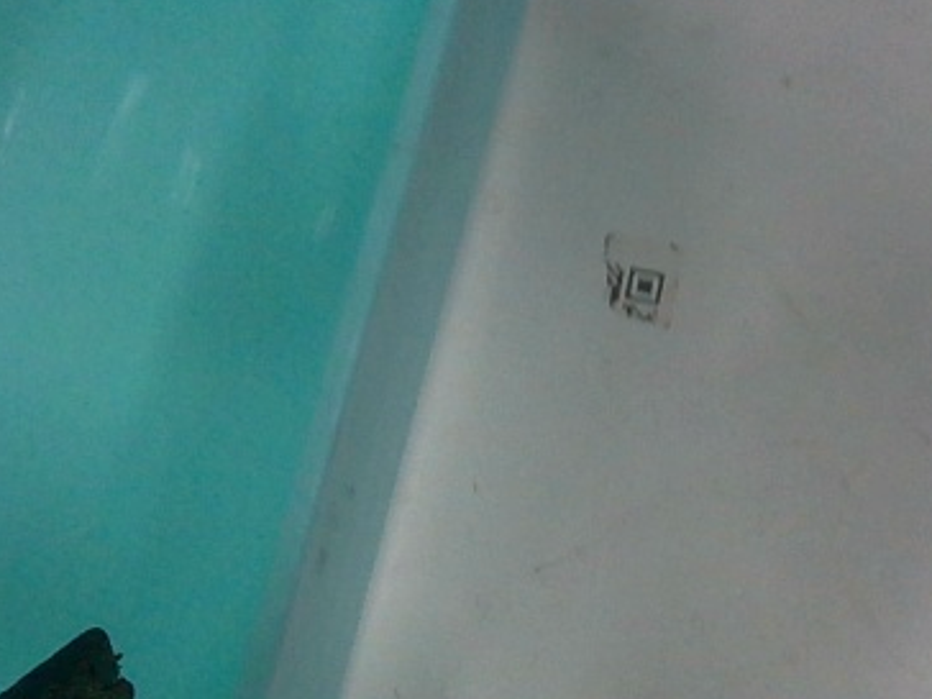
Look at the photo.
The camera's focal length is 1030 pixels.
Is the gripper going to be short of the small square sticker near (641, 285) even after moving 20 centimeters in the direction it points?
No.

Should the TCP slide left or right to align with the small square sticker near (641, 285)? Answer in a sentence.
Aligning the TCP with the small square sticker near (641, 285) requires a shift to the right.

